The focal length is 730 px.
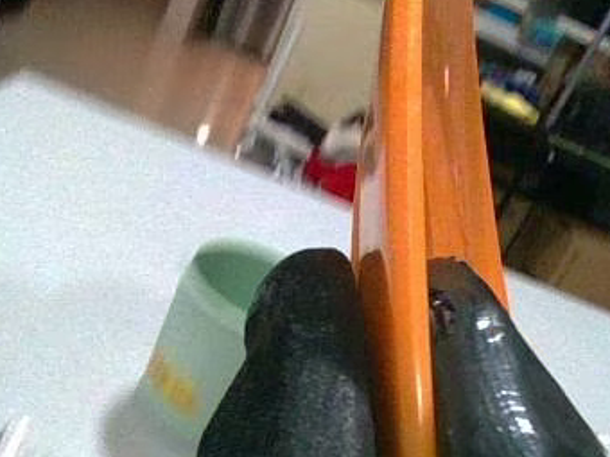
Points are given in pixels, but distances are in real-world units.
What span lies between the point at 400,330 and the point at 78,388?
333mm

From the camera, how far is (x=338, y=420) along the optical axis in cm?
6.0

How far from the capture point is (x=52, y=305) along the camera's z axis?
422 millimetres

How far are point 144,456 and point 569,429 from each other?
313 millimetres

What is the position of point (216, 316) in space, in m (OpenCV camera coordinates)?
(-0.039, 0.039, 0.320)

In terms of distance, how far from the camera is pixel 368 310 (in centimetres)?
7.6

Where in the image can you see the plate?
(426, 158)

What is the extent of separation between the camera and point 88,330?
413 mm

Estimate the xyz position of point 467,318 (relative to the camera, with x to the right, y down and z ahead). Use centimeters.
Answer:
(1.6, 0.9, 7.0)

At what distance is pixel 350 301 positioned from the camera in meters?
0.075

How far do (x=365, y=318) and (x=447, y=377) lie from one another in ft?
0.045

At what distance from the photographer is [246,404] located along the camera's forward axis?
6.4 cm

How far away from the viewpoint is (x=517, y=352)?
0.067 meters

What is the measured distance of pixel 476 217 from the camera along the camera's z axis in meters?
0.194

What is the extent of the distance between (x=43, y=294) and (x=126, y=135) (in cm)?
33.1

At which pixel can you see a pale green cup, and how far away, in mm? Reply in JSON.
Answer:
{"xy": [201, 355], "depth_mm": 325}
